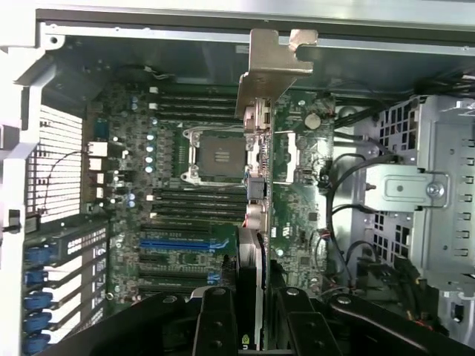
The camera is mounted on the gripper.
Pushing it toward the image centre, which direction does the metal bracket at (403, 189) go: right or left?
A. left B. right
A. left
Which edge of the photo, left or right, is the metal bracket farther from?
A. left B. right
A. left
